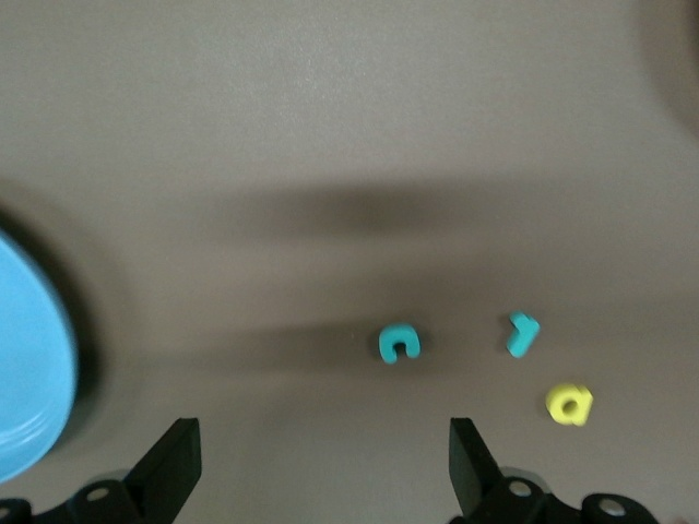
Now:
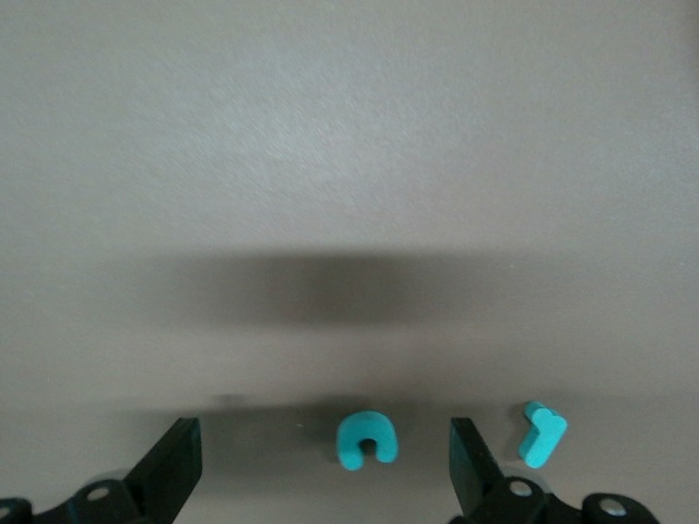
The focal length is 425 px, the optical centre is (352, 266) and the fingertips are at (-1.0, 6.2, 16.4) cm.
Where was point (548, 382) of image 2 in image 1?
[527, 297]
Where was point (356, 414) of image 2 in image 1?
[390, 325]
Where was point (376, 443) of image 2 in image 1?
[405, 345]
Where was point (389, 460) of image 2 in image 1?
[415, 356]
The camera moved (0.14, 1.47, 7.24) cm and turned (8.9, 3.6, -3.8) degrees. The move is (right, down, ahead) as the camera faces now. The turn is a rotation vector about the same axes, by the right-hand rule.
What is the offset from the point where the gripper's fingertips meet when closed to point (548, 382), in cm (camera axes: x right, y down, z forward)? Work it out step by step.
Same point in image 1: (527, 297)
Lens distortion: small
Corrected for the turn = (527, 297) rotated by (-8.9, -3.6, 3.8) degrees = (496, 374)
Disparity in x = 496 - 548 = -52 px
Pixels from centre = 496 - 352 = 144 px
Depth = (focal length × move right - pixels from centre × move ahead) / disparity = (425 × 0.14 - 144 × 7.24) / (-52) = (59.5 - 1042.56) / (-52) = -983.06 / (-52) = 18.9 cm
Right of the camera = (x - centre x) × depth / focal length = (548 - 352) × 18.9 / 425 = 8.7 cm
Down from the camera = (y - centre y) × depth / focal length = (382 - 266) × 18.9 / 425 = 5.2 cm
From the fingertips = (right, down, depth) - fingertips = (8.7, 5.2, 18.9) - (-1.0, 6.2, 16.4) = (9.7, -1.0, 2.5) cm
Between the fingers? no
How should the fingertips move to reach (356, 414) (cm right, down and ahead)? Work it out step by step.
Same point in image 1: (390, 325)
Lens distortion: small
Corrected for the turn = (390, 325) rotated by (-8.9, -3.6, 3.8) degrees = (358, 396)
Disparity in y = 396 - 414 = -18 px
Pixels from centre = 396 - 266 = 130 px
Depth = (focal length × move down - pixels from centre × move ahead) / disparity = (425 × 1.47 - 130 × 7.24) / (-18) = (624.75 - 941.2) / (-18) = -316.45 / (-18) = 17.6 cm
Right of the camera = (x - centre x) × depth / focal length = (356 - 352) × 17.6 / 425 = 0.2 cm
Down from the camera = (y - centre y) × depth / focal length = (414 - 266) × 17.6 / 425 = 6.1 cm
From the fingertips = (right, down, depth) - fingertips = (0.2, 6.1, 17.6) - (-1.0, 6.2, 16.4) = (1.2, -0.1, 1.2) cm
Between the fingers? maybe
